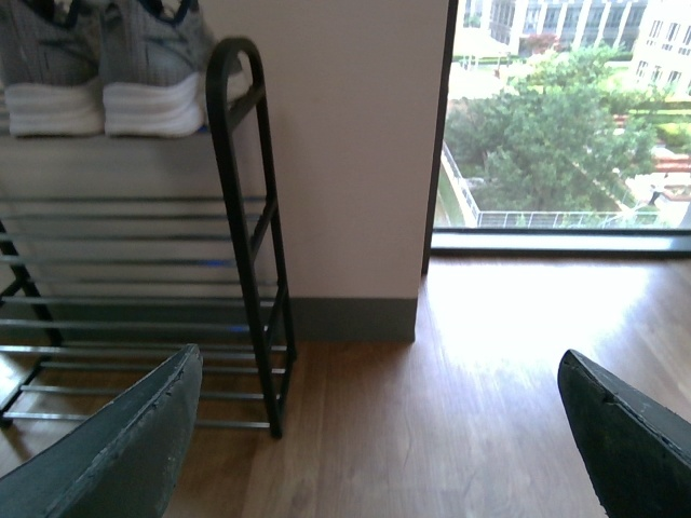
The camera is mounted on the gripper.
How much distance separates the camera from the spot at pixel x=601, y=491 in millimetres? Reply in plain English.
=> From the lens, the spot at pixel x=601, y=491 is about 84 mm away.
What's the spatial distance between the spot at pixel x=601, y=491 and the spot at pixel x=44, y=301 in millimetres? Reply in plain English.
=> The segment joining the spot at pixel x=601, y=491 and the spot at pixel x=44, y=301 has a length of 909 mm.
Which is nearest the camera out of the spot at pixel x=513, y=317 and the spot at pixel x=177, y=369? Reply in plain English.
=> Depth-wise, of the spot at pixel x=513, y=317 and the spot at pixel x=177, y=369, the nearer is the spot at pixel x=177, y=369.
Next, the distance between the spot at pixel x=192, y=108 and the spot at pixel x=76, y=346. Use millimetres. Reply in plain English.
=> A straight line from the spot at pixel x=192, y=108 to the spot at pixel x=76, y=346 would be 656 mm long.
